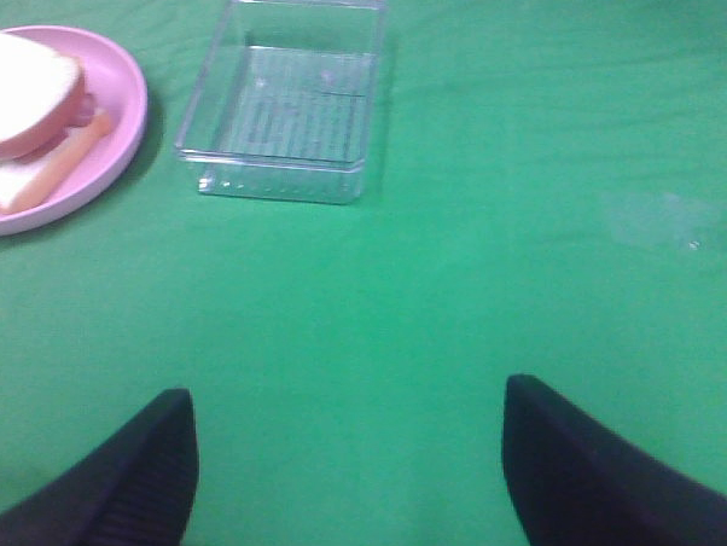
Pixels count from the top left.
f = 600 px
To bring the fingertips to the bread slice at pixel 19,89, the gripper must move 0.22 meters left, 0.04 meters up and 0.35 meters forward.
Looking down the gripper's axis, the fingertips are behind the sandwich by 0.33 meters.
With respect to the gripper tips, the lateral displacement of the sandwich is 0.21 meters left.
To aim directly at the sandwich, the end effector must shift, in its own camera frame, up.
